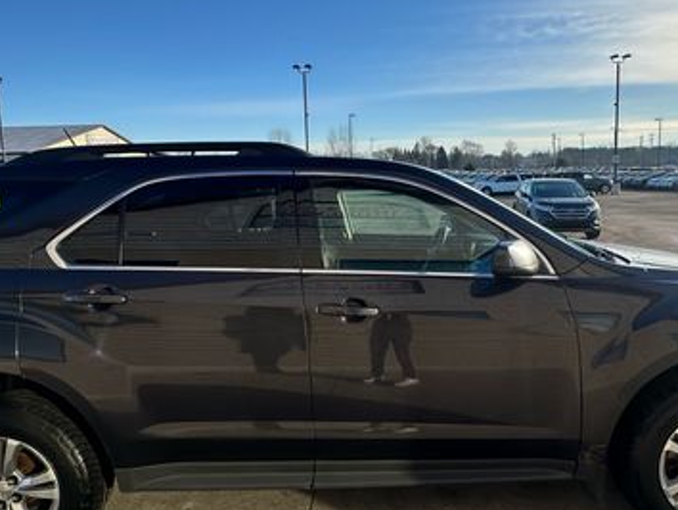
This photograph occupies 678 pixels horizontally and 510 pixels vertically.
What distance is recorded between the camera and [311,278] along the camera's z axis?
2741 mm

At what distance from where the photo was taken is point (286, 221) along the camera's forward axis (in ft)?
9.24

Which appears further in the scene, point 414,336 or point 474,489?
point 474,489

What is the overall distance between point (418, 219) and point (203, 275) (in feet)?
3.39

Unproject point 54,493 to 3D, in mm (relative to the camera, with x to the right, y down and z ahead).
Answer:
(-1288, 1088, 2911)

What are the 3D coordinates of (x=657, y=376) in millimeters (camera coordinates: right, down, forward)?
(1518, 579, 2714)

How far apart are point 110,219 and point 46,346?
2.02 ft

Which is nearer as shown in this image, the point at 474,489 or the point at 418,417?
the point at 418,417

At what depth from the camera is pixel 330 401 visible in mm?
2762

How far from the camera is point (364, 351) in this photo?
8.91 ft

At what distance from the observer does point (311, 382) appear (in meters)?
2.75

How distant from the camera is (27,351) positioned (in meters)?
2.79

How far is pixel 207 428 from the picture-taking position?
2.82 m

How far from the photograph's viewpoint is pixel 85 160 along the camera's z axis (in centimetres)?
301

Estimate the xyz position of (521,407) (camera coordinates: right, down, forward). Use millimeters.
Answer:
(857, 708, 2725)

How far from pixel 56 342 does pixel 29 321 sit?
5.9 inches

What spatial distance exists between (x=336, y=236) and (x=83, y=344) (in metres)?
1.21

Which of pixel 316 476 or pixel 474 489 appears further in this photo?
pixel 474 489

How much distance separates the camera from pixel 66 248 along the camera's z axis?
2.83 metres

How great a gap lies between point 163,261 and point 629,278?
216 centimetres

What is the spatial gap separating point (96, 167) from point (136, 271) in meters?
0.57
